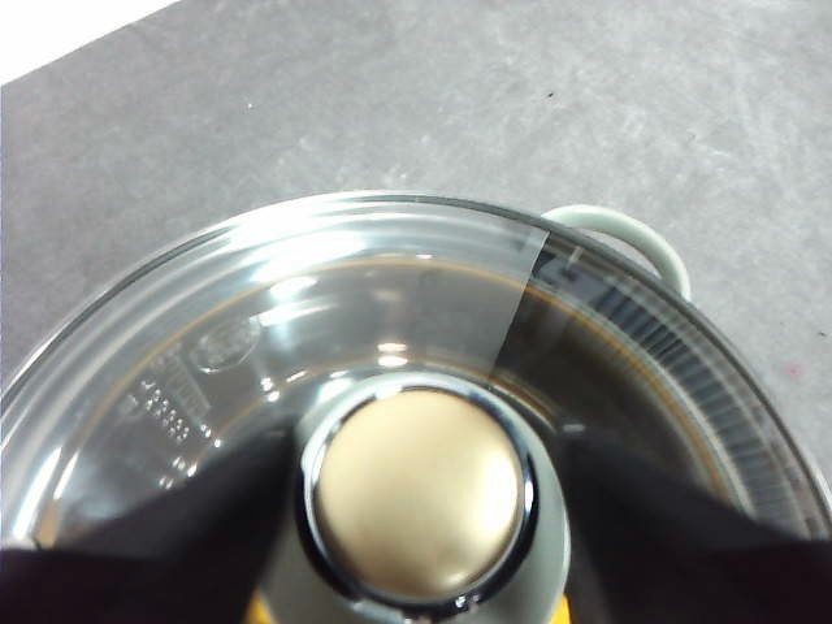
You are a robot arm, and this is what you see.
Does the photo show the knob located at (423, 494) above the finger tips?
no

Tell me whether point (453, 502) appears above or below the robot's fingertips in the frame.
below

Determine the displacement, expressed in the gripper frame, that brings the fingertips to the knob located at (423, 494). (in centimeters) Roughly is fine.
left: 0 cm, down: 0 cm and back: 2 cm

